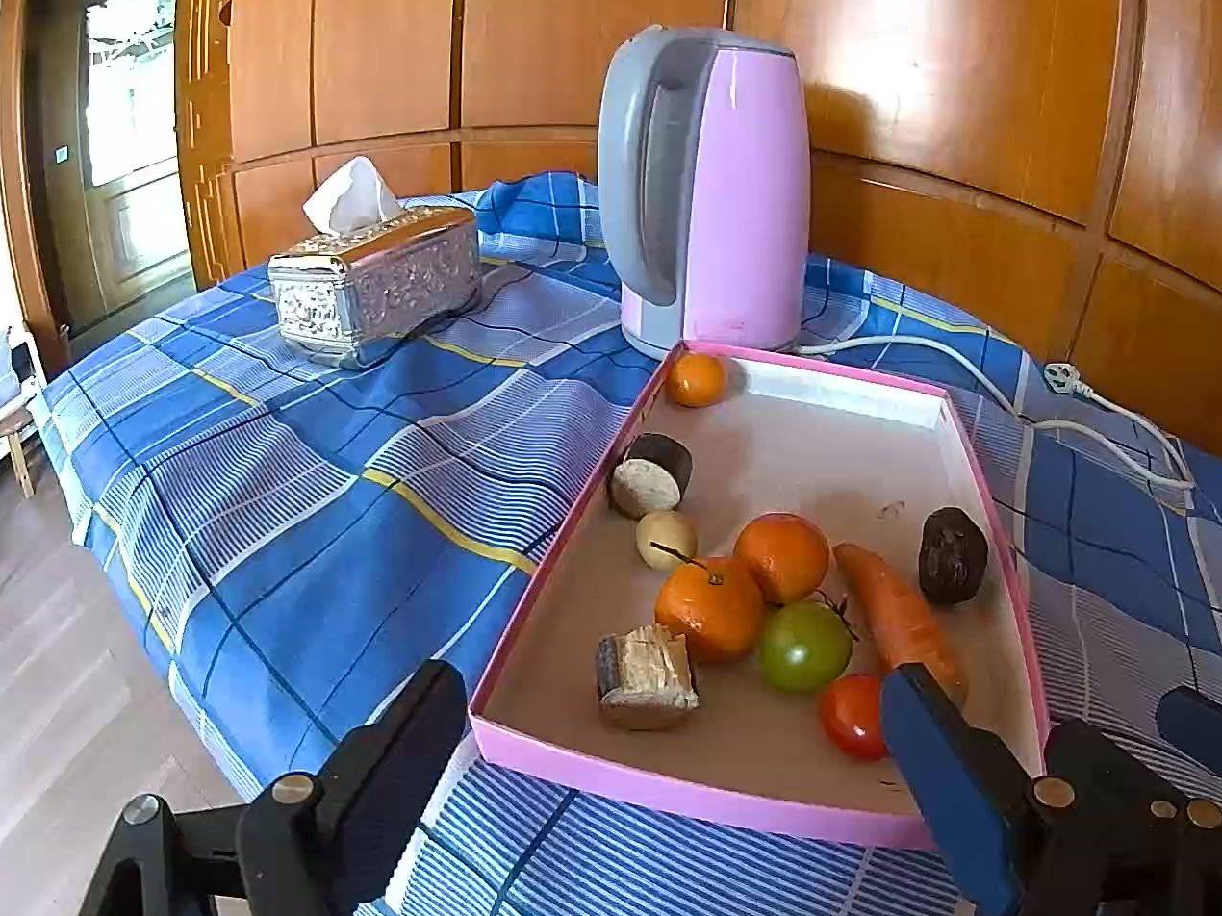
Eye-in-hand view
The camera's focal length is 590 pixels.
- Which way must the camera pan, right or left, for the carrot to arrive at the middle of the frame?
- Right.
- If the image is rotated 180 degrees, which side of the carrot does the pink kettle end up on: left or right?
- Right.
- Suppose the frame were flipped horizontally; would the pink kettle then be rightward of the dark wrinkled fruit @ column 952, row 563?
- Yes.
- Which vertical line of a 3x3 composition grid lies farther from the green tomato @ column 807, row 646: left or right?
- Left.
